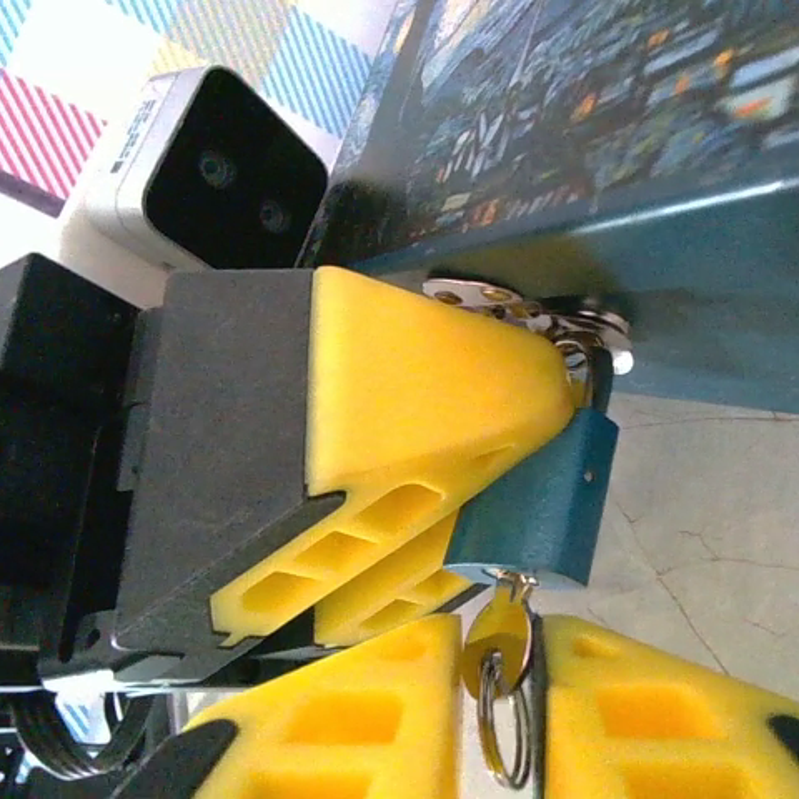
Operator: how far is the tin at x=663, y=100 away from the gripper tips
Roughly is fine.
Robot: 72 millimetres
